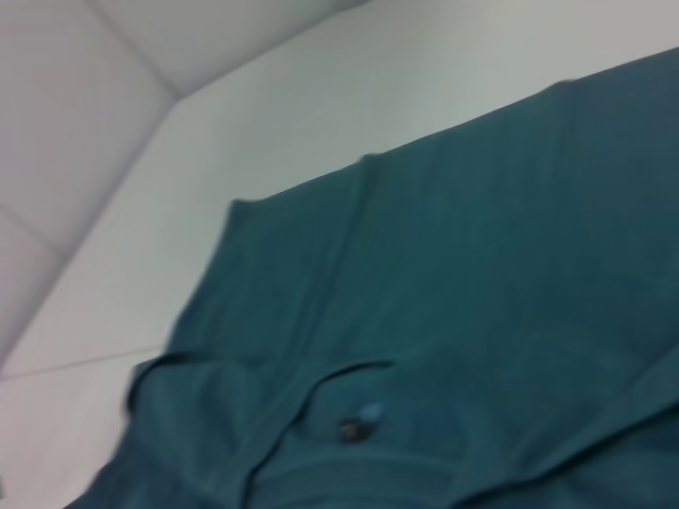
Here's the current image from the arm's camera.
### So how far away from us is the spot at 276,339 in this picture?
[a] 81.4cm
[b] 30.9cm
[c] 50.2cm
[c]

### So how far away from us is the spot at 186,492 in this picture?
[a] 20.5cm
[b] 44.6cm
[c] 9.4cm
[b]

### So how far away from us is the spot at 173,462 in this picture?
[a] 47.5cm
[b] 24.6cm
[c] 6.6cm
[d] 12.8cm
[a]

### So how far away from us is the spot at 385,112 in this picture?
[a] 131.8cm
[b] 267.2cm
[c] 32.1cm
[d] 65.0cm
[d]

### So how far away from us is the spot at 326,217 in this picture?
[a] 28.2cm
[b] 40.4cm
[c] 57.8cm
[c]

### So how far away from us is the spot at 247,380 in this picture?
[a] 25.3cm
[b] 48.8cm
[c] 94.3cm
[b]

